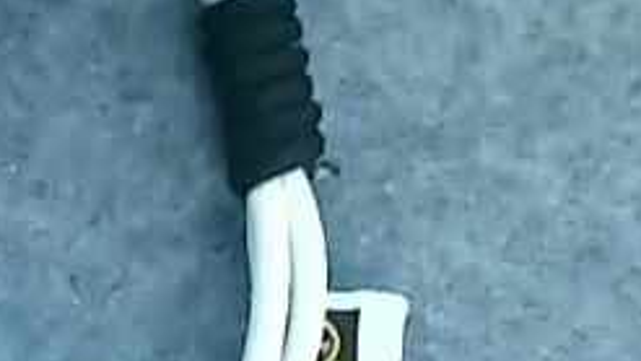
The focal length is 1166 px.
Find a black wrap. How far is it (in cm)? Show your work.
Position in the image: (265, 89)
Edge pixels: (216, 101), (310, 80)
Size in pixels = √((310 − 216)² + (101 − 80)²) = 96 px
Physical size ≈ 1.6 cm
Distance = focal length × physical size / size in pixels = 1166 × 1.6 / 96 = 19.4 cm
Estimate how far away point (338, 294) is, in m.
0.202
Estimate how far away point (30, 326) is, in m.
0.204
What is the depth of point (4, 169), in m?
0.202
